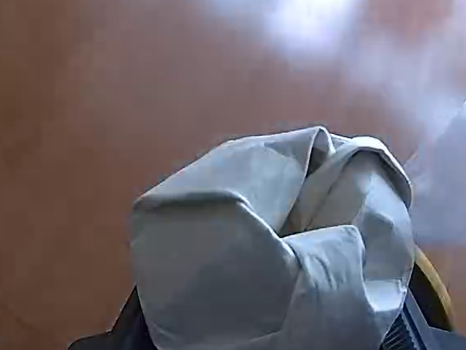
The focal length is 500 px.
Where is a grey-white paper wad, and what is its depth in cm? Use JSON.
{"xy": [273, 257], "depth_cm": 8.9}
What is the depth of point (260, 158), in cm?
10.2
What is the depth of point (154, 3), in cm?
79.6
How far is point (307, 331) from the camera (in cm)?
9.2
